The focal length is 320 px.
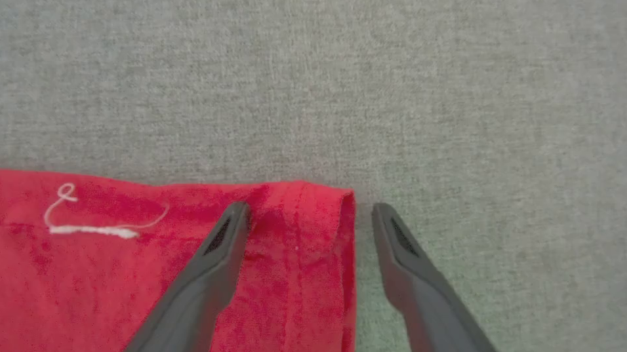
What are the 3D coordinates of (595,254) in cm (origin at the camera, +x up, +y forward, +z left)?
(-2.9, 11.9, -10.6)

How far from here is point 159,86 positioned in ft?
0.349

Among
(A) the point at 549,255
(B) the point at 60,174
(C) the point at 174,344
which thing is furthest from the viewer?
(A) the point at 549,255

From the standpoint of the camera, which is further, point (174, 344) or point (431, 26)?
point (431, 26)

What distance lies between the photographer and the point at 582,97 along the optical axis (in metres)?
0.125

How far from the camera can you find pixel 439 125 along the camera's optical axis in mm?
115

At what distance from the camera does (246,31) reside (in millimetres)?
112

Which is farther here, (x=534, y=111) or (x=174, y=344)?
(x=534, y=111)

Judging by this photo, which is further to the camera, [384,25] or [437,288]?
[384,25]

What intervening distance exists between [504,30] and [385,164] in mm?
74

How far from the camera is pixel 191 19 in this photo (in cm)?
11.1

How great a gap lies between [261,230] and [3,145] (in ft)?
0.289

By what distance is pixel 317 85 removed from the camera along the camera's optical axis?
0.366ft

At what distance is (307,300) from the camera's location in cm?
10.0

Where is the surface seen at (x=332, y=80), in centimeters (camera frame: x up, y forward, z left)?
(3.3, 11.3, -0.7)

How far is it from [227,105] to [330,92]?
3.5cm

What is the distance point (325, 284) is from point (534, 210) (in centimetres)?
8.1

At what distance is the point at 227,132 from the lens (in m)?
0.107

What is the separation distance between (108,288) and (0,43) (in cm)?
9.2

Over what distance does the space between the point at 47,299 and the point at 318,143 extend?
9.5 centimetres

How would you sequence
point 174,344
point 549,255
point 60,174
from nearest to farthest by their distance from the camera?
1. point 174,344
2. point 60,174
3. point 549,255

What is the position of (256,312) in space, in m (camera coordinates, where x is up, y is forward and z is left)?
(-0.042, 0.099, 0.018)

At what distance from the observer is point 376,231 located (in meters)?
0.098
